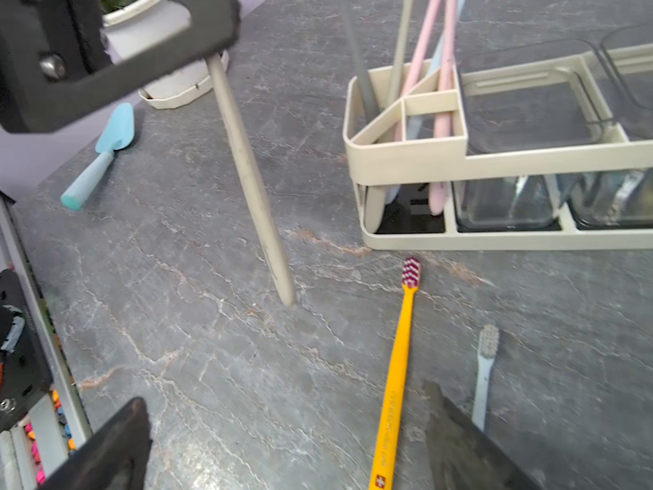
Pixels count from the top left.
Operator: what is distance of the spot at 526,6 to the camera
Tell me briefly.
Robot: The scene depth at the spot at 526,6 is 44.1 cm.
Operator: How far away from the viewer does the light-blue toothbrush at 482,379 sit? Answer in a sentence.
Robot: From the viewpoint of this photo, the light-blue toothbrush at 482,379 is 23.7 cm away.
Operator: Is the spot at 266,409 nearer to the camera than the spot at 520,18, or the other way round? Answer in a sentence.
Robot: Of the spot at 520,18 and the spot at 266,409, the one in front from the camera's view is the spot at 266,409.
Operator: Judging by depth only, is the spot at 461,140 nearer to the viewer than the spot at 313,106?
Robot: Yes
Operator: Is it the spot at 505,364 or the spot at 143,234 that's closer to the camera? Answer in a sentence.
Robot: When the spot at 505,364 and the spot at 143,234 are compared by distance to the camera, the closer is the spot at 505,364.
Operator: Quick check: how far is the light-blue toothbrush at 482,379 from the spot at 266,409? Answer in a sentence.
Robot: The Euclidean distance from the light-blue toothbrush at 482,379 to the spot at 266,409 measures 15.2 cm.
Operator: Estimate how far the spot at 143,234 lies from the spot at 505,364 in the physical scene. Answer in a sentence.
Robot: The distance from the spot at 505,364 to the spot at 143,234 is 37.2 cm.
